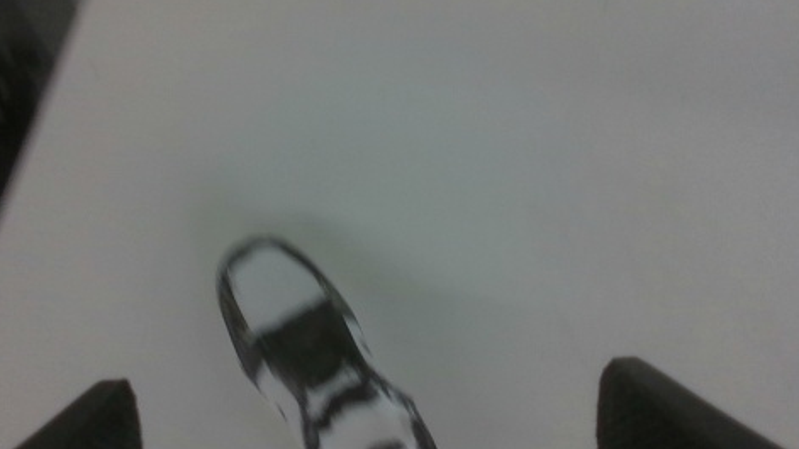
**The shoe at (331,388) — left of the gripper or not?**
Yep

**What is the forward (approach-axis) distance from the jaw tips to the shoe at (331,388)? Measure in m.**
Roughly 0.150m

